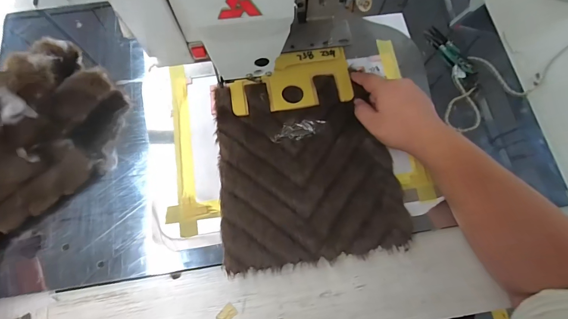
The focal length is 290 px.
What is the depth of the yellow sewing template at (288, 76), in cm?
45.0
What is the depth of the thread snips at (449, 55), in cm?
48.4
